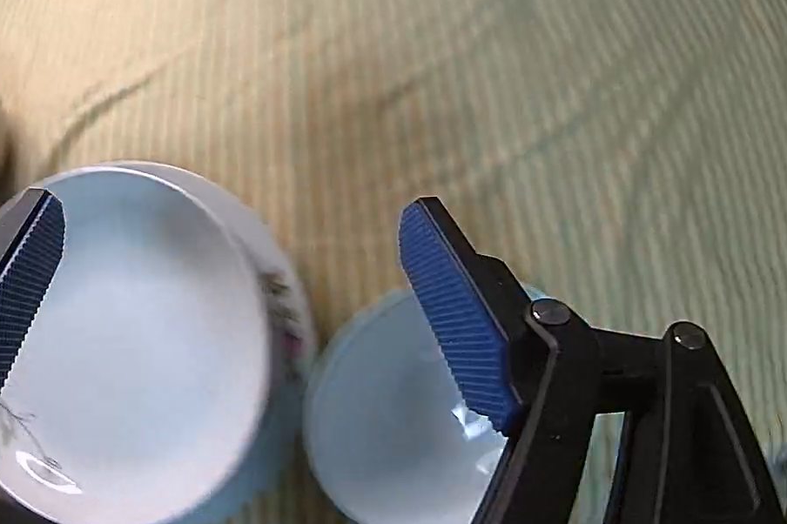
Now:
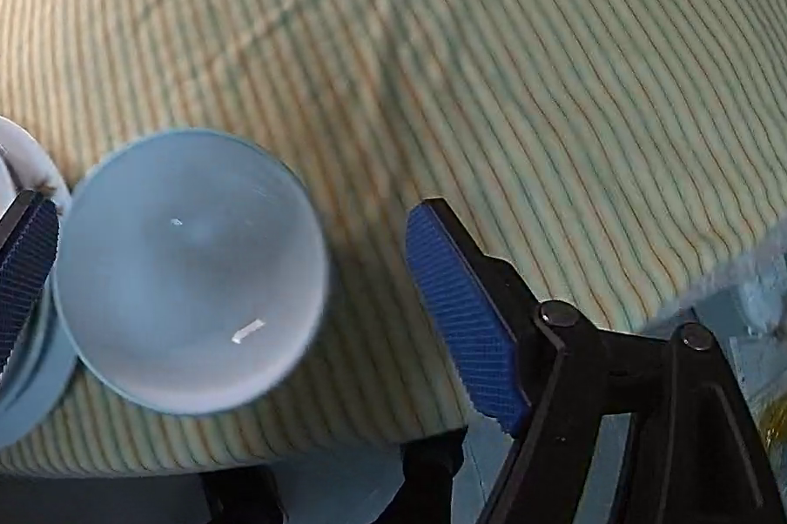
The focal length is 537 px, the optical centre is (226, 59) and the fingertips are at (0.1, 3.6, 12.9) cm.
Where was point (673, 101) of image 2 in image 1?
out of view
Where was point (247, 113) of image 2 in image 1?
[496, 233]
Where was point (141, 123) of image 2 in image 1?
[380, 221]
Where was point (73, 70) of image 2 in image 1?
[301, 142]
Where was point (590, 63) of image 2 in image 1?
[777, 234]
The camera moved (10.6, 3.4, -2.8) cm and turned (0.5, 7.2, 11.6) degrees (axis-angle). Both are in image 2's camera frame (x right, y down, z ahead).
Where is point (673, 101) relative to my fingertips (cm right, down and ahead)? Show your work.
In image 1: out of view, so can't triangulate
Depth by eye ~ 19.4 cm
Right of the camera ~ 21.9 cm
Down from the camera ~ 2.1 cm
From the fingertips = (right, down, depth) - fingertips = (21.9, 2.1, 19.4) - (0.1, 3.6, 12.9) = (21.8, -1.5, 6.5) cm
Would the fingertips close on that exact spot? no
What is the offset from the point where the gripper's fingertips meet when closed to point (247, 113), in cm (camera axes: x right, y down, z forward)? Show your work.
In image 1: (496, 233)
Lens distortion: too large to triangulate
Depth by eye ~ 26.9 cm
Right of the camera = (x - centre x) * depth / focal length = (247 - 226) * 26.9 / 537 = 1.1 cm
Down from the camera = (y - centre y) * depth / focal length = (113 - 59) * 26.9 / 537 = 2.7 cm
From the fingertips = (right, down, depth) - fingertips = (1.1, 2.7, 26.9) - (0.1, 3.6, 12.9) = (1.0, -0.9, 14.0) cm
Would the fingertips close on that exact spot? no
